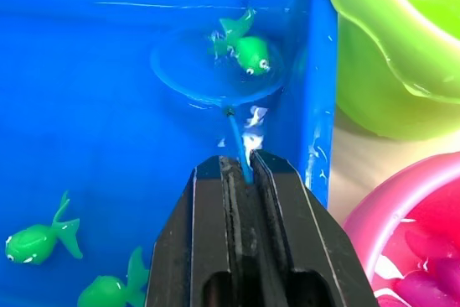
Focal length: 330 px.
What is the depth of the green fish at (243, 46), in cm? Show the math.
Actual size ~ 2.8 cm
Opposite edges: (216, 56), (262, 39)
Size in pixels = sqrt((262 - 216)**2 + (56 - 39)**2) = 49 px
Distance = focal length * actual size / size in pixels = 330 * 2.8 / 49 = 18.9 cm
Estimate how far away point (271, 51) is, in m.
0.19
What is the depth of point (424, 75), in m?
0.11
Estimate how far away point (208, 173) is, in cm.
7.7
